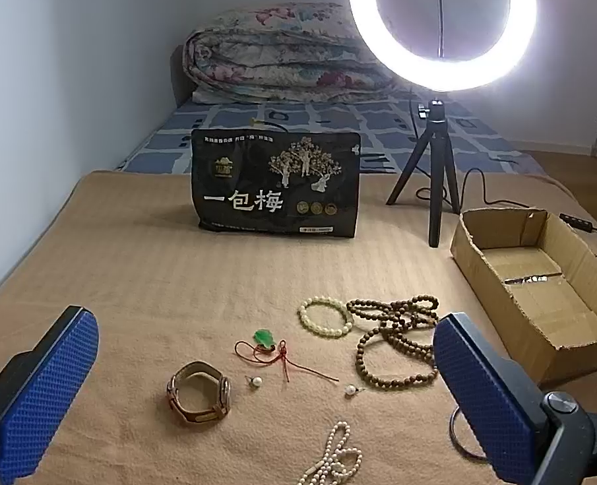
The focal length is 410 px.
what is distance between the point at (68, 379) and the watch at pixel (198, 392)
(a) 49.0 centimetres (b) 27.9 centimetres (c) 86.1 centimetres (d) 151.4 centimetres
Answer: b
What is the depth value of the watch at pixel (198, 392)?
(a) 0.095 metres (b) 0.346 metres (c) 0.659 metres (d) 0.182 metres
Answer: b
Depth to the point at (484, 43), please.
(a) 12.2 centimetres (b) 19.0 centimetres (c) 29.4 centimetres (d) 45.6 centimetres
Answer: d
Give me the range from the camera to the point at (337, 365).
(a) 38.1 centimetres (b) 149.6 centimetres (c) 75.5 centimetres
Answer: a
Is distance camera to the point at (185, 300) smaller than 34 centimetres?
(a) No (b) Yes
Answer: a
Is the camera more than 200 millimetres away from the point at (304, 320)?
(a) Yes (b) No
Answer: a
